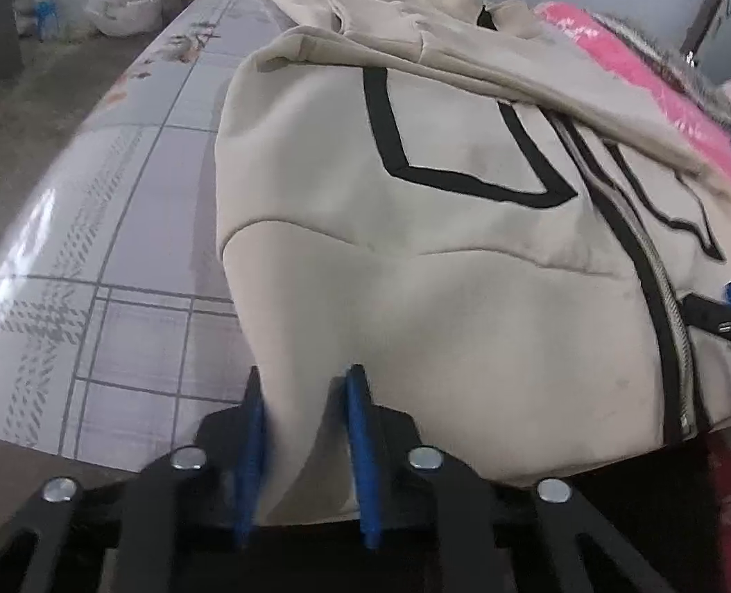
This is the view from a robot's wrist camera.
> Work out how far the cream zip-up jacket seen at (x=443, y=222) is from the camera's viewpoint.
Its depth is about 18 cm.
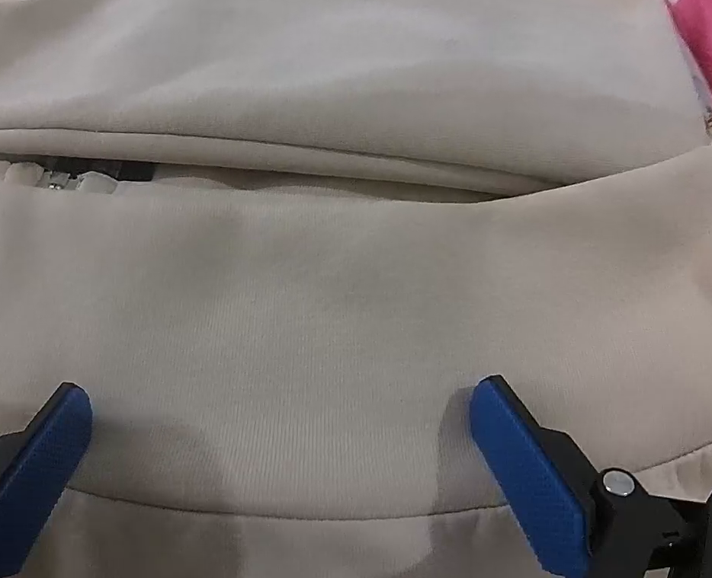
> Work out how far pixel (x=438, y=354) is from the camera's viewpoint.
Its depth is about 13 cm.
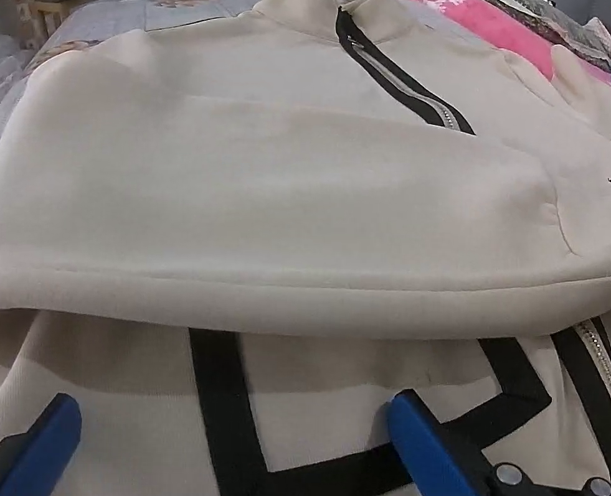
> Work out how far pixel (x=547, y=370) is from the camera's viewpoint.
Its depth is about 12 cm.
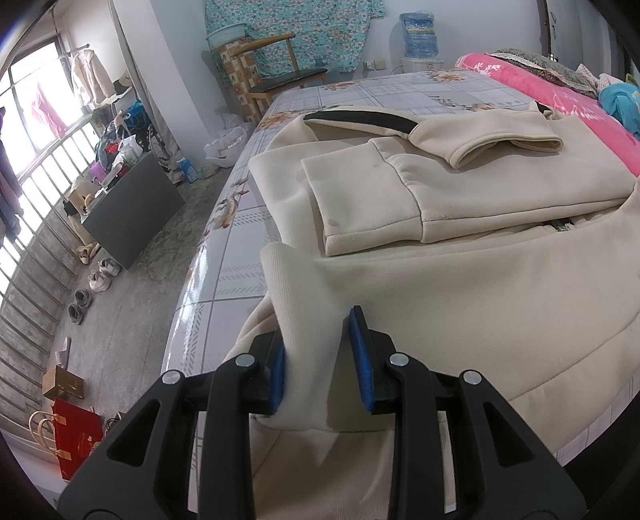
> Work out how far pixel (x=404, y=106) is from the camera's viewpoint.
Its depth is about 33 cm.
